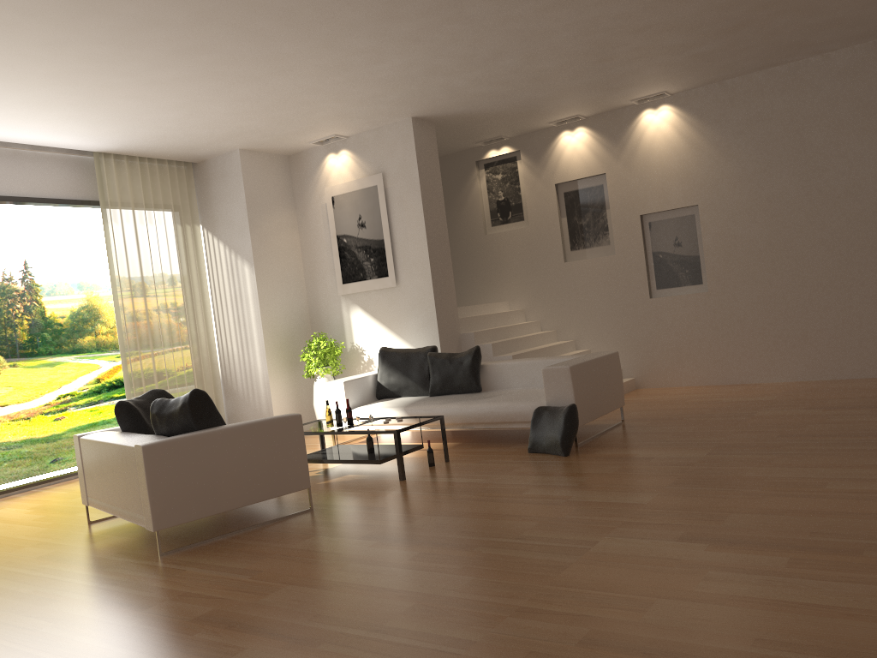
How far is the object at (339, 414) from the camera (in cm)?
708.0
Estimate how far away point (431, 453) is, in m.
6.82
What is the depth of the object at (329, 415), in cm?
713.9
